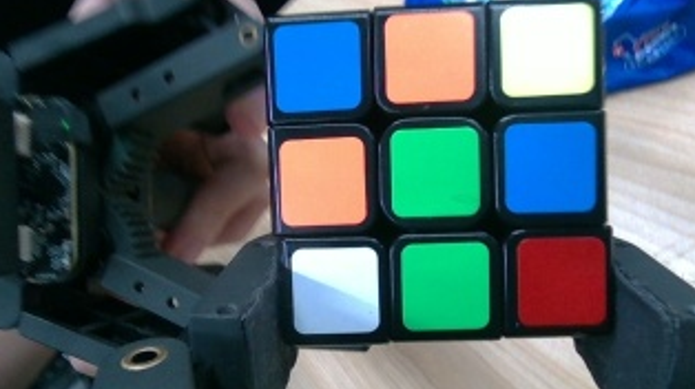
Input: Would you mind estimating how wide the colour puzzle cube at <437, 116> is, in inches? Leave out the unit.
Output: 2.2
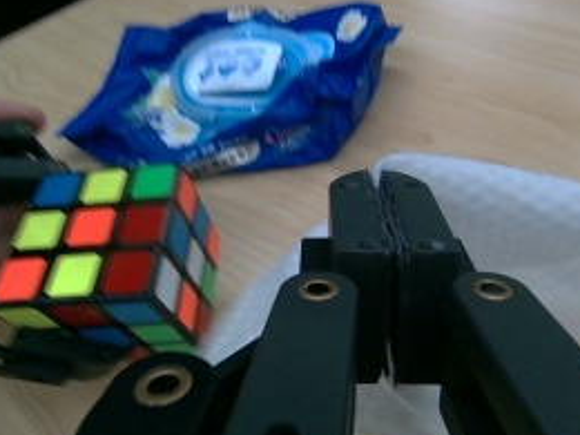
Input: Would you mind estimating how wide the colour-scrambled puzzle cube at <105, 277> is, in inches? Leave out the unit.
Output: 2.9
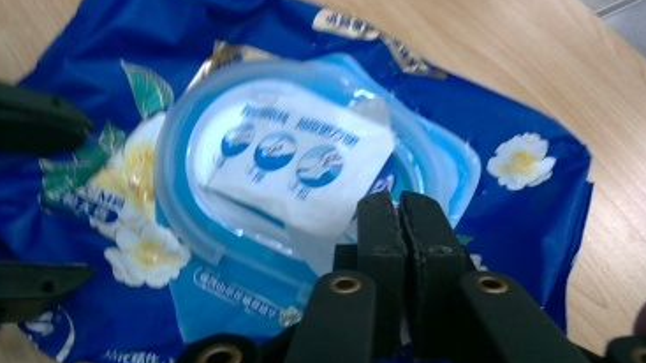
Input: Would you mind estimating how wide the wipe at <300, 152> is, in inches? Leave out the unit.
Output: 2.4
